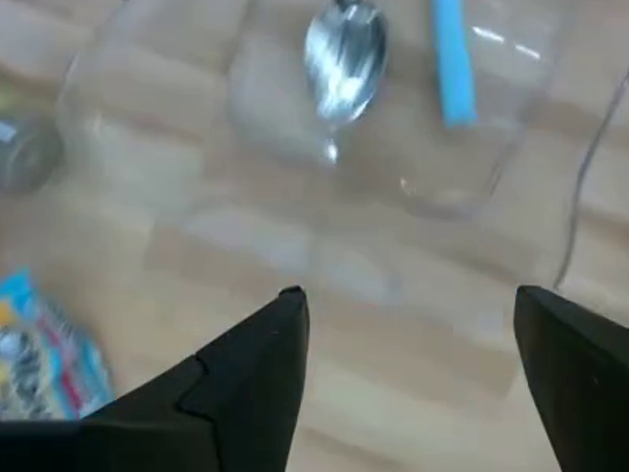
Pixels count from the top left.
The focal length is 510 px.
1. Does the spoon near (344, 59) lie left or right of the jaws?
Left, as far as I can tell.
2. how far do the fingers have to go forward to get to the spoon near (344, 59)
Something like 15.7 cm.
